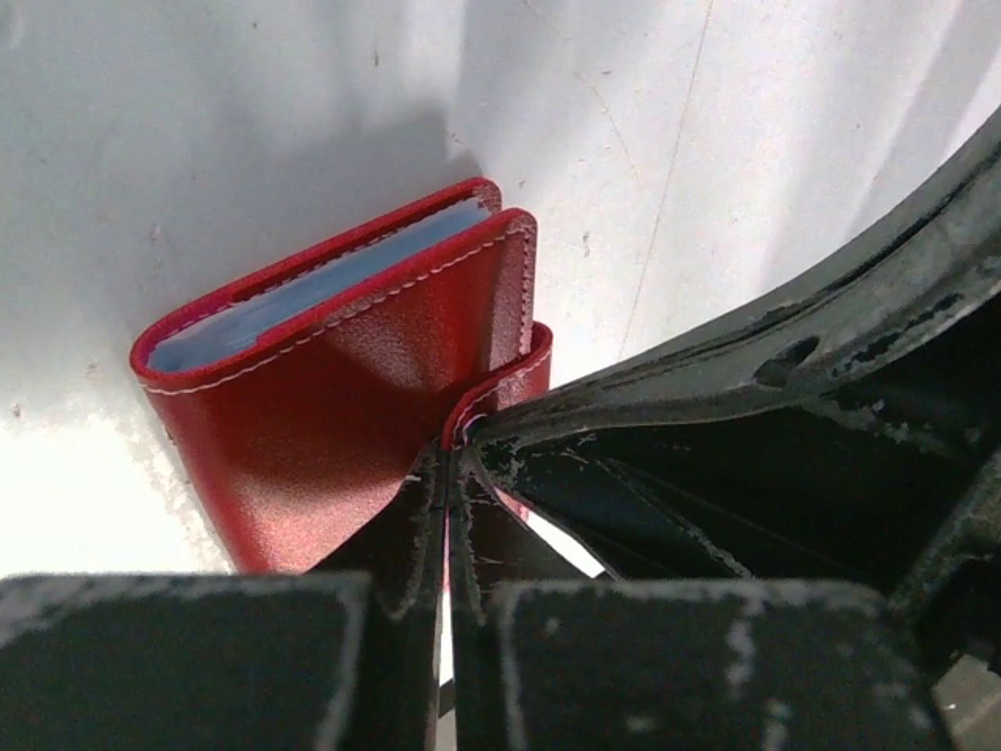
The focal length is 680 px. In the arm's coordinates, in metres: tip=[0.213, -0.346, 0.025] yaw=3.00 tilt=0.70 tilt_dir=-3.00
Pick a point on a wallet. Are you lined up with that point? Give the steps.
Wallet: at (337, 363)
Spot straight below the gripper: (399, 418)
Offset right in the image ≈ -0.022 m
Offset up in the image ≈ 0.037 m
Image right, in the arm's axes = (cos(yaw), sin(yaw)) = (cos(3.00), sin(3.00)) = (-0.990, 0.141)
Image up, in the arm's axes = (-sin(yaw), cos(yaw)) = (-0.141, -0.990)
Move = offset right × image right + offset up × image up = -0.022 × (-0.990, 0.141) + 0.037 × (-0.141, -0.990) = (0.017, -0.040) m
Goal = tip + move = (0.213, -0.346) + (0.017, -0.040) = (0.230, -0.386) m
Distance to move = √(0.017² + (-0.040)²) = 0.043 m
Lined up (within 0.02 m)? 0.043 ≥ 0.02, so no
